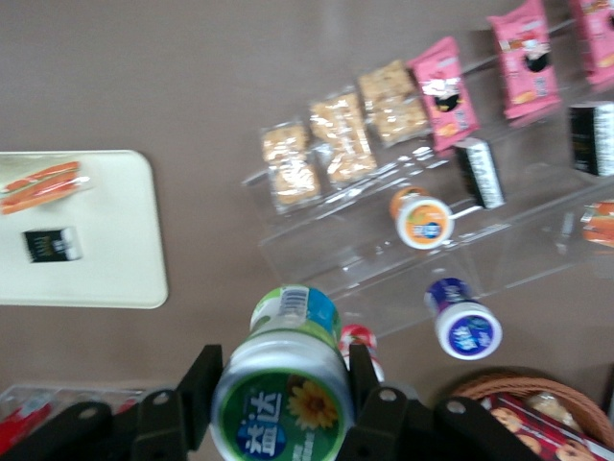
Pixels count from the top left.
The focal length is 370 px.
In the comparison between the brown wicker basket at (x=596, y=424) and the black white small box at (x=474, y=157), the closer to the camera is the black white small box.
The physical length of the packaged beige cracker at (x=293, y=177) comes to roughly one hundred fifteen millimetres.
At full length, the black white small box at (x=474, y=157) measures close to eighty-five millimetres.
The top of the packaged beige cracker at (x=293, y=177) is fifty-one millimetres above the table.
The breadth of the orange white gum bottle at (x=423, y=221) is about fifty-six millimetres.
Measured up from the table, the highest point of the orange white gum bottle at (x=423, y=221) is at one hundred sixty-nine millimetres.
